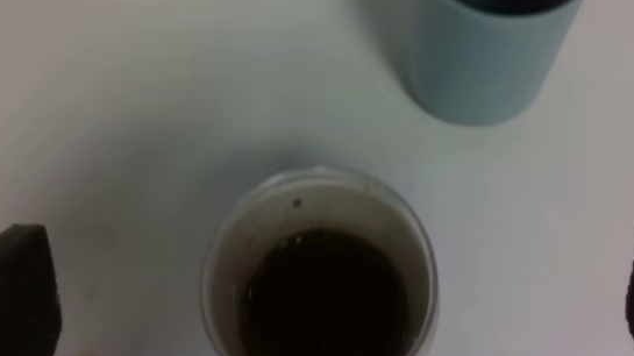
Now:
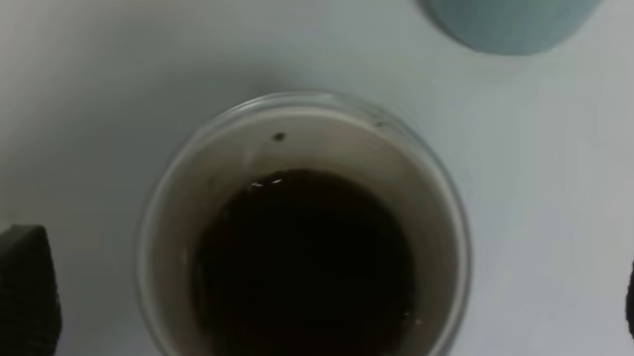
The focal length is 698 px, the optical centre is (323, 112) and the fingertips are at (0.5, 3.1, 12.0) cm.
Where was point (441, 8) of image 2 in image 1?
[421, 91]
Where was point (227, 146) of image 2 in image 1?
[259, 213]
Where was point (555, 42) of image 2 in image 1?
[513, 113]
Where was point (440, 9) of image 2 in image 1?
[420, 92]
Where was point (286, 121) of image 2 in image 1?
[301, 191]
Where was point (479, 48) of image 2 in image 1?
[453, 121]
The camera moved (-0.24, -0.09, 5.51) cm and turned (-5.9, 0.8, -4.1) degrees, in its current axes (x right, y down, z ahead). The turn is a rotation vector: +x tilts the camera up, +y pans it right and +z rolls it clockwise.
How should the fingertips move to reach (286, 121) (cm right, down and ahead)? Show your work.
Match in image 1: (301, 191)
Lens distortion: small
With the camera's turn undone = (301, 191) rotated by (5.9, -0.8, 4.1) degrees = (288, 117)
Disparity in y = 117 - 121 = -4 px, too small to triangulate
Depth ~ 15.5 cm
Right of the camera = (x - centre x) * depth / focal length = (286 - 323) * 15.5 / 698 = -0.8 cm
Down from the camera = (y - centre y) * depth / focal length = (121 - 112) * 15.5 / 698 = 0.2 cm
Offset = (right, down, depth) - fingertips = (-0.8, 0.2, 15.5) - (0.5, 3.1, 12.0) = (-1.3, -2.9, 3.5) cm
Is that point where the fingertips would close? no
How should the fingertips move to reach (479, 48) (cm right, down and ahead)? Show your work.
Match in image 1: (453, 121)
Lens distortion: small
With the camera's turn undone = (453, 121) rotated by (5.9, -0.8, 4.1) degrees = (445, 58)
Disparity in x = 445 - 479 = -34 px
Pixels from centre = 445 - 323 = 122 px
Depth = (focal length * move right - pixels from centre * move ahead) / disparity = (698 * (-0.24) - 122 * 5.51) / (-34) = (-167.52 - 672.22) / (-34) = -839.74 / (-34) = 24.7 cm
Right of the camera = (x - centre x) * depth / focal length = (479 - 323) * 24.7 / 698 = 5.5 cm
Down from the camera = (y - centre y) * depth / focal length = (48 - 112) * 24.7 / 698 = -2.3 cm
Offset = (right, down, depth) - fingertips = (5.5, -2.3, 24.7) - (0.5, 3.1, 12.0) = (5.0, -5.4, 12.7) cm
Is that point where the fingertips would close? no
